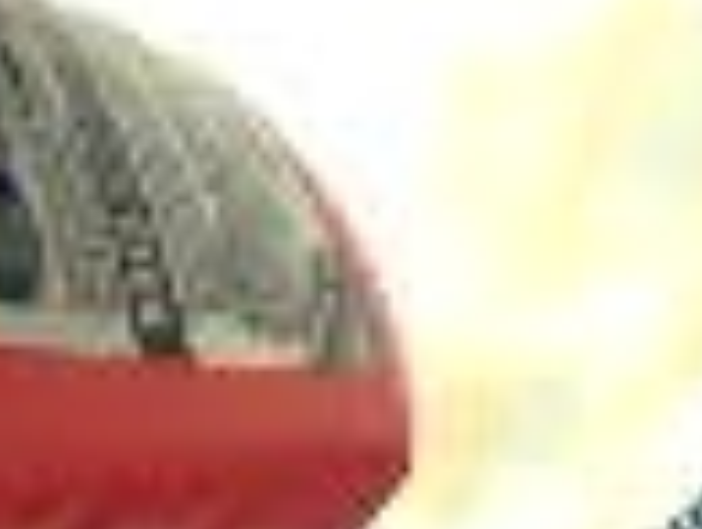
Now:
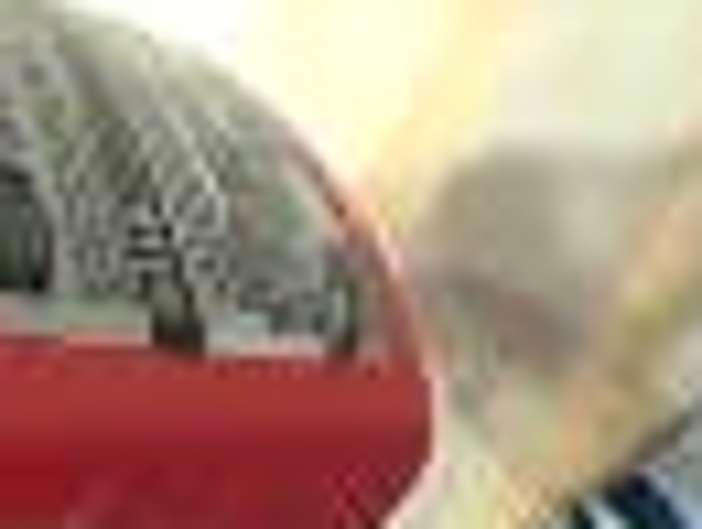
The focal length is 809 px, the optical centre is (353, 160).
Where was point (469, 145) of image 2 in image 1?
[506, 378]
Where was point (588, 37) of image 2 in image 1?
[579, 314]
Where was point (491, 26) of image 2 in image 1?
[518, 298]
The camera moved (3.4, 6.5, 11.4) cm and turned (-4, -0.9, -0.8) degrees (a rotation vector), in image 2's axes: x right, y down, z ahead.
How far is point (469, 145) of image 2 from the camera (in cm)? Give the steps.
In image 1: (506, 378)
Lens distortion: small
Without the rotation = (506, 378) rotated by (4, 0.9, 0.8) degrees = (514, 321)
Shift in y = 321 - 145 = 176 px
Pixels from centre = 321 - 160 = 161 px
Depth = (focal length * move down - pixels from centre * move ahead) / shift = (809 * 6.5 - 161 * 11.4) / 176 = (5258.5 - 1835.4) / 176 = 3423.1 / 176 = 19.4 cm
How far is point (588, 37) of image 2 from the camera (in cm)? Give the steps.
In image 1: (579, 314)
Lens distortion: small
Without the rotation = (579, 314) rotated by (4, 0.9, 0.8) degrees = (588, 260)
Shift in y = 260 - 37 = 223 px
Pixels from centre = 260 - 160 = 100 px
Depth = (focal length * move down - pixels from centre * move ahead) / shift = (809 * 6.5 - 100 * 11.4) / 223 = (5258.5 - 1140) / 223 = 4118.5 / 223 = 18.5 cm
